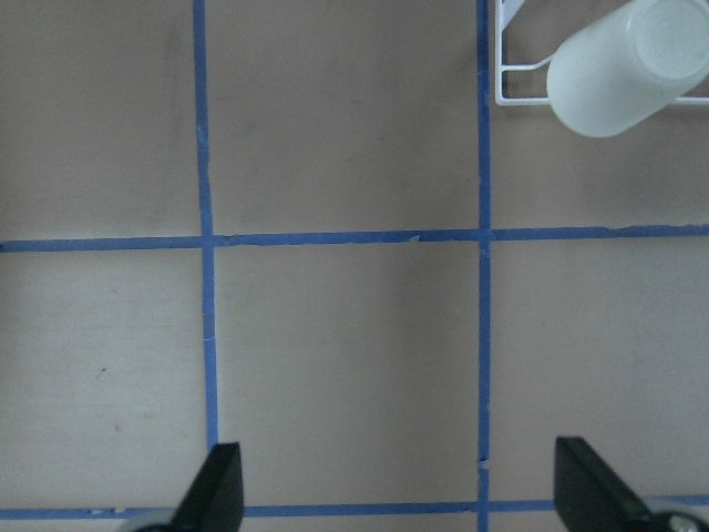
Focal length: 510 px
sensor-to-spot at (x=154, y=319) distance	44.7 centimetres
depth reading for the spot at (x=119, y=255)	44.2 centimetres
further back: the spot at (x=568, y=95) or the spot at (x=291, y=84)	the spot at (x=291, y=84)
